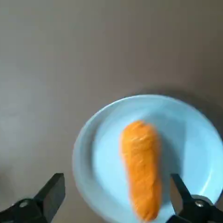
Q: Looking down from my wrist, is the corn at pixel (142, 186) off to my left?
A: nope
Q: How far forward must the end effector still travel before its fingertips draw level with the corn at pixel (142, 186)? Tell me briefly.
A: 1.9 inches more.
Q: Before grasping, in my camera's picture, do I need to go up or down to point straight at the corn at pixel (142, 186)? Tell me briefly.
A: I'd say down.
